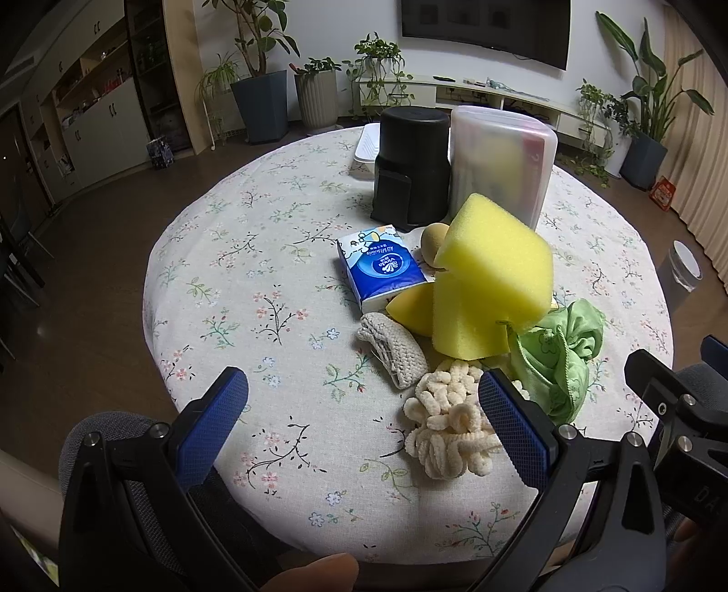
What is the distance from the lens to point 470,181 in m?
0.244

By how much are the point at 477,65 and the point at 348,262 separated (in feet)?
7.464

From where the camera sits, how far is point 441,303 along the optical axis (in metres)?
0.157

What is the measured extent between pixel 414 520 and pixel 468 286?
0.444ft

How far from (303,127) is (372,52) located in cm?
80.8

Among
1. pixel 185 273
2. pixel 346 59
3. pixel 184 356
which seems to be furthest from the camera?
pixel 346 59

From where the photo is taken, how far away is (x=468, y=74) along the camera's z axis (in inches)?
60.99

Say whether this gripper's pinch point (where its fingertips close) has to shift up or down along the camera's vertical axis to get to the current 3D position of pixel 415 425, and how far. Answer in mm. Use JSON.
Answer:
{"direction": "down", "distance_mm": 49}

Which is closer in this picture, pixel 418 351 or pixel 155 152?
pixel 418 351

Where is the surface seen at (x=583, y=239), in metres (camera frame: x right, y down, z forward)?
(0.287, -0.066, 0.274)

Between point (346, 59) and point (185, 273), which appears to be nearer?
point (185, 273)

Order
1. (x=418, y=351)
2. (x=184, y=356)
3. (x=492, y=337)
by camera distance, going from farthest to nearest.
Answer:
(x=184, y=356), (x=418, y=351), (x=492, y=337)

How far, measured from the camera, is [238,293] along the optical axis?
23.7 cm

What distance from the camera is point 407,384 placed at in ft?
0.546

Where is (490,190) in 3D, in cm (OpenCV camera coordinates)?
(12.5, -9.7, 24.0)

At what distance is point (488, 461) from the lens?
110 millimetres

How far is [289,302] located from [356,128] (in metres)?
0.463

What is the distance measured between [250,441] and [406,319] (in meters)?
0.132

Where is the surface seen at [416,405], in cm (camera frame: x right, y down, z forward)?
(3.1, 6.5, 14.8)

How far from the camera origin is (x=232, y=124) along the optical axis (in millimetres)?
1928

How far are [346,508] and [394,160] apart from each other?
11.09 inches

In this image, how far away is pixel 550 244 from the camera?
10.47 inches

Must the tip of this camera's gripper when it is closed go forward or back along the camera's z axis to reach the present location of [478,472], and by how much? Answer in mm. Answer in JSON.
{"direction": "back", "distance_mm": 22}

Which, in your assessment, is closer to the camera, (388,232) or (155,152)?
(388,232)

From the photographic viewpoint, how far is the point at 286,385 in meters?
0.180

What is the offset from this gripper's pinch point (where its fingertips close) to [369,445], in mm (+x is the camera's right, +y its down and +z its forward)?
(5, 58, 20)

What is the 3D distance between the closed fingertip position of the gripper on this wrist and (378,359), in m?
0.063
